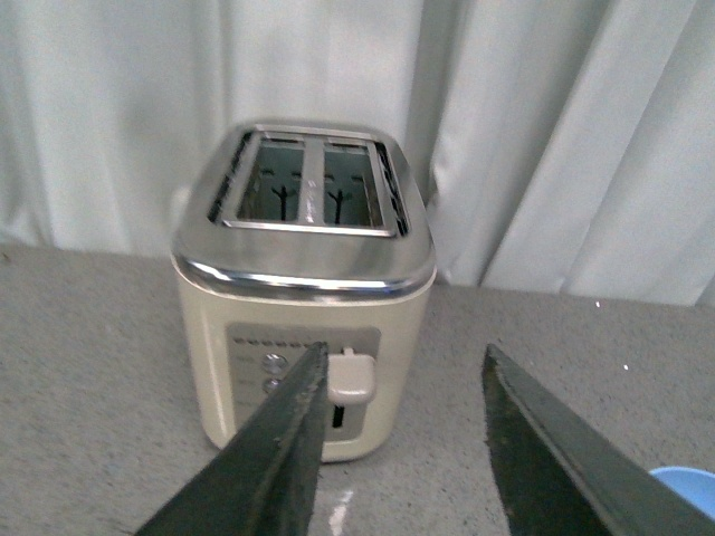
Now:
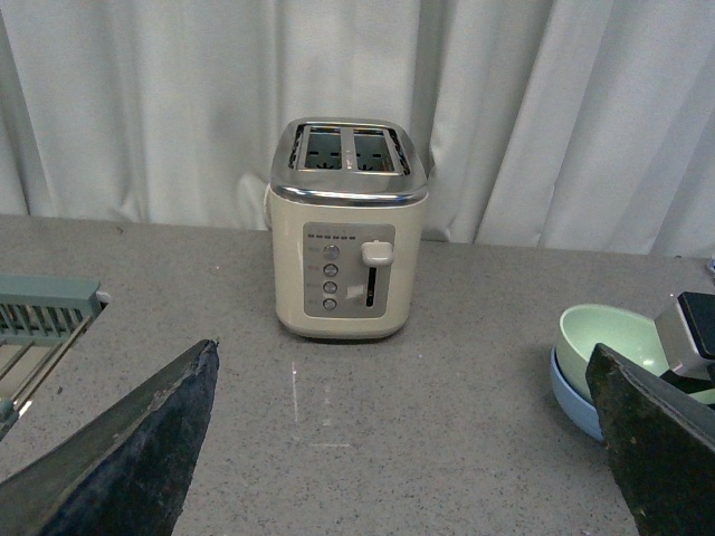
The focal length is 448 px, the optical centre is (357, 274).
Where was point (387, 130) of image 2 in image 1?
[373, 144]
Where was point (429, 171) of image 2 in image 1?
[429, 198]
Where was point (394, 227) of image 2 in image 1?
[380, 330]
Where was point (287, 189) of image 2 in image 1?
[199, 267]
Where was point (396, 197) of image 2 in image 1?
[383, 285]
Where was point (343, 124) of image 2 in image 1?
[311, 133]
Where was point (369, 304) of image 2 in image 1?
[336, 425]
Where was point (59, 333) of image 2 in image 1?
out of view
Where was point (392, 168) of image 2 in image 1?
[379, 214]
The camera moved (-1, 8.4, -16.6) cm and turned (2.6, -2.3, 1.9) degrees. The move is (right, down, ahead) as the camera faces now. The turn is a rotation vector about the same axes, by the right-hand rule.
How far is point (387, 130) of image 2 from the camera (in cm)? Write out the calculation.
Match in image 1: (373, 144)
Lens distortion: small
Without the rotation = (373, 144) rotated by (-2.6, 2.3, -1.9) degrees = (387, 165)
Shift in y = 165 - 130 = 35 px
Pixels from centre = 165 - 274 = -109 px
Depth = (focal length * move down - pixels from centre * move ahead) / shift = (448 * 8.4 - (-109) * (-16.6)) / 35 = (3763.2 - 1809.4) / 35 = 1953.8 / 35 = 55.8 cm
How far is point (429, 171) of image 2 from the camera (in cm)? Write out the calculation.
Match in image 1: (429, 198)
Lens distortion: small
Without the rotation = (429, 198) rotated by (-2.6, 2.3, -1.9) degrees = (445, 216)
Shift in y = 216 - 171 = 45 px
Pixels from centre = 216 - 274 = -58 px
Depth = (focal length * move down - pixels from centre * move ahead) / shift = (448 * 8.4 - (-58) * (-16.6)) / 45 = (3763.2 - 962.8) / 45 = 2800.4 / 45 = 62.2 cm
